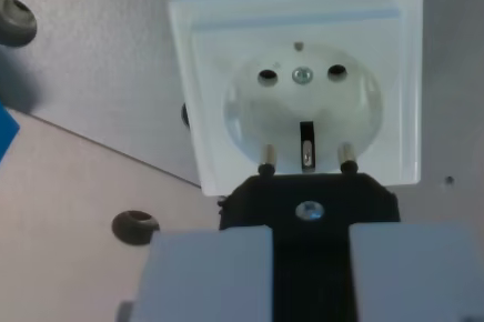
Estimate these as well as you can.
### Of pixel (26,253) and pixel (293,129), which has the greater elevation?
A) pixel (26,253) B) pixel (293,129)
B

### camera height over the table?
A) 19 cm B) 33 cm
A

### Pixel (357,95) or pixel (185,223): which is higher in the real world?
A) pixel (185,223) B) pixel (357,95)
B

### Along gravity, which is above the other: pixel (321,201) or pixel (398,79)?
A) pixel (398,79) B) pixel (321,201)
B

